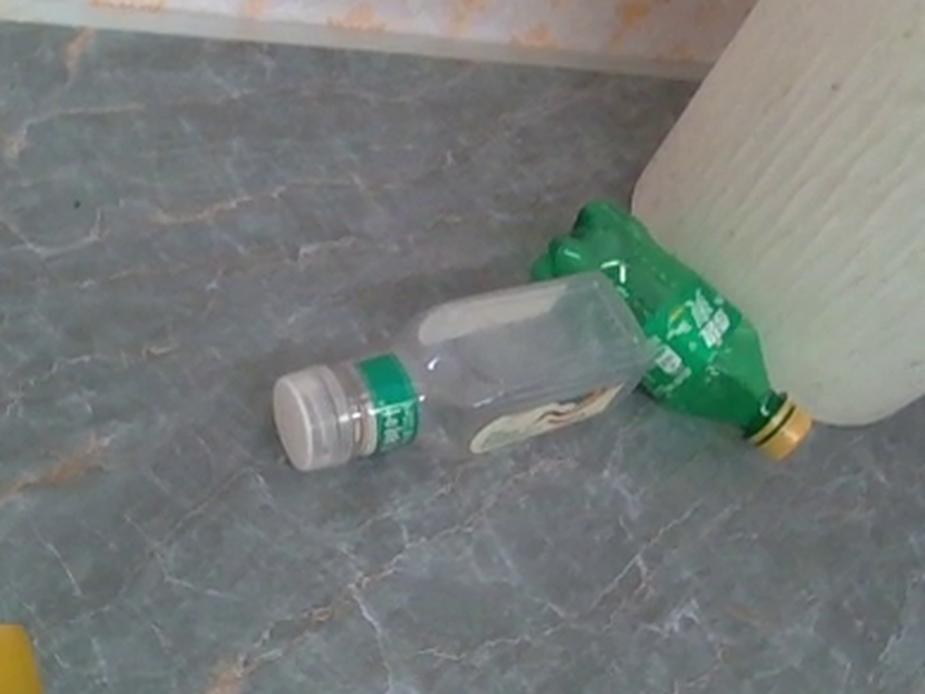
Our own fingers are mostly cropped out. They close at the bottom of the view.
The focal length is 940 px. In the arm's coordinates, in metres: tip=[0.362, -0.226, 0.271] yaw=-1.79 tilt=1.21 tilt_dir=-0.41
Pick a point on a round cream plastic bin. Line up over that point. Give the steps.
Round cream plastic bin: at (873, 153)
Going straight down, the gripper lands: below the picture
Gap right in the picture ≈ 0.233 m
Gap up in the picture ≈ 0.300 m
Picture right, in the arm's axes = (cos(yaw), sin(yaw)) = (cos(-1.79), sin(-1.79)) = (-0.217, -0.976)
Picture up, in the arm's axes = (-sin(yaw), cos(yaw)) = (0.976, -0.217)
Move = gap right · picture right + gap up · picture up = 0.233 · (-0.217, -0.976) + 0.300 · (0.976, -0.217) = (0.242, -0.293) m
Goal = tip + move = (0.362, -0.226) + (0.242, -0.293) = (0.604, -0.519) m
Distance to move = √(0.242² + (-0.293)²) = 0.380 m
Lined up before moving (within 0.02 m)? 0.380 ≥ 0.02, so no
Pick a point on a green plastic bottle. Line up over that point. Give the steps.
Green plastic bottle: at (673, 332)
Going straight down, the gripper lands: below the picture
Gap right in the picture ≈ 0.194 m
Gap up in the picture ≈ 0.262 m
Picture right, in the arm's axes = (cos(yaw), sin(yaw)) = (cos(-1.79), sin(-1.79)) = (-0.217, -0.976)
Picture up, in the arm's axes = (-sin(yaw), cos(yaw)) = (0.976, -0.217)
Move = gap right · picture right + gap up · picture up = 0.194 · (-0.217, -0.976) + 0.262 · (0.976, -0.217) = (0.214, -0.246) m
Goal = tip + move = (0.362, -0.226) + (0.214, -0.246) = (0.576, -0.472) m
Distance to move = √(0.214² + (-0.246)²) = 0.326 m
Lined up before moving (within 0.02 m)? 0.326 ≥ 0.02, so no
